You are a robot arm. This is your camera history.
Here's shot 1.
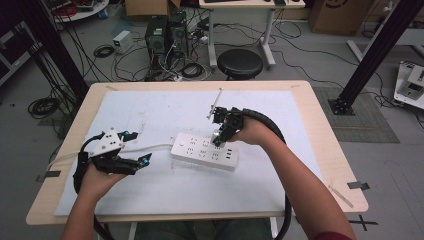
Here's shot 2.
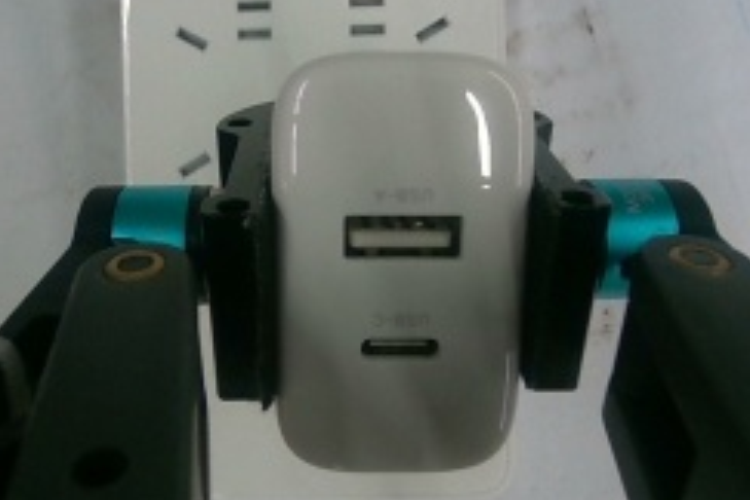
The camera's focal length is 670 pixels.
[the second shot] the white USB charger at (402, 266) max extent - 59 millimetres
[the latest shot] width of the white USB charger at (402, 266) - 33 millimetres
